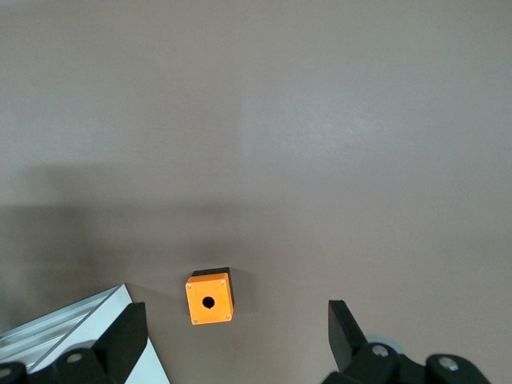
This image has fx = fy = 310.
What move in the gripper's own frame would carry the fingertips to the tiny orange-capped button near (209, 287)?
left by 7.1 centimetres, down by 14.9 centimetres, forward by 36.6 centimetres
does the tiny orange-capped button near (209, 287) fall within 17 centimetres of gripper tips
no
